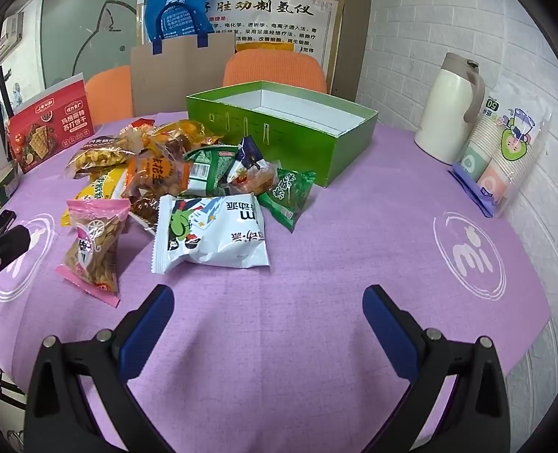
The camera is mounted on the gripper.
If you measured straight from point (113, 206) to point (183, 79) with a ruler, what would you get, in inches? 30.0
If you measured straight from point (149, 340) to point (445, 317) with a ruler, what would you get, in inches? 9.0
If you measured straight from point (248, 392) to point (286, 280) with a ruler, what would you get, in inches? 3.6
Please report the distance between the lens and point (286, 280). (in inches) 6.9
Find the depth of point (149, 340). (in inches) 2.8
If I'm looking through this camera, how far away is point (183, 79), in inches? 25.5
